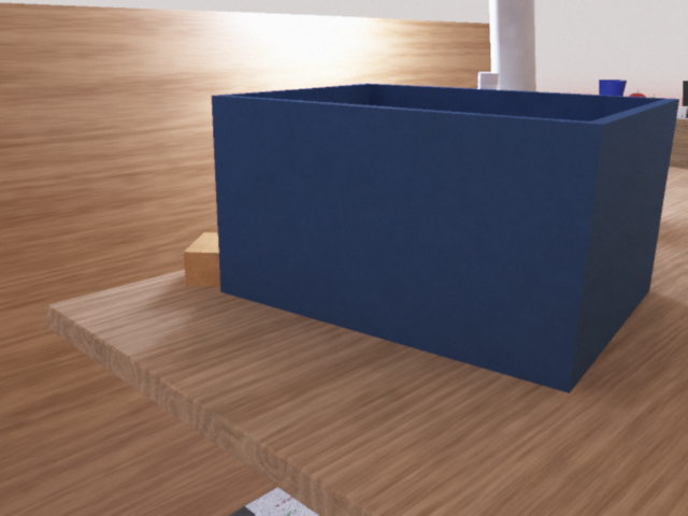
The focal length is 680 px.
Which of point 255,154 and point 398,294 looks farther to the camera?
point 255,154

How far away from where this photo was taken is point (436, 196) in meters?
0.589

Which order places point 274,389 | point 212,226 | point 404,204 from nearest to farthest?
point 274,389 → point 404,204 → point 212,226

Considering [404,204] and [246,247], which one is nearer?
[404,204]

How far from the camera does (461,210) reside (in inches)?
22.78

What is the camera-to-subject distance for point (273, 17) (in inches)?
50.89

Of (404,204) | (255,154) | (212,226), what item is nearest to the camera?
(404,204)

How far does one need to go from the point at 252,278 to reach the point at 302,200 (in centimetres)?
12.1

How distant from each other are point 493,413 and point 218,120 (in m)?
0.408

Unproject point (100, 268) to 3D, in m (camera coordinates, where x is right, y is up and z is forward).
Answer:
(-0.413, -0.017, 1.153)

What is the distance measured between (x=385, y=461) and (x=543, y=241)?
0.215 metres

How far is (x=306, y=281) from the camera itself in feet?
2.296

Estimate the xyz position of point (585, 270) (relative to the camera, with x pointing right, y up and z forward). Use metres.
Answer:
(0.188, -0.010, 0.531)

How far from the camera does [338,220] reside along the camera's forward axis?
2.157 ft

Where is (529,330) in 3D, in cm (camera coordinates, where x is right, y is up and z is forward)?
(15.5, -6.1, 57.0)

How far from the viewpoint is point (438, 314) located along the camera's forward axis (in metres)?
0.618

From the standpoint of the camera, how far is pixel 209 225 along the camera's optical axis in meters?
1.293

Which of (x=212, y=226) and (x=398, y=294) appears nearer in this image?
(x=398, y=294)

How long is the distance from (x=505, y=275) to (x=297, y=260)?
22.6 centimetres

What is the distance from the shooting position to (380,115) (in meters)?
0.602

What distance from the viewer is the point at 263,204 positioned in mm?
708

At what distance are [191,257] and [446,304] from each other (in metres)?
0.324

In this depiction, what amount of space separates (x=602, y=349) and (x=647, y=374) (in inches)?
2.02
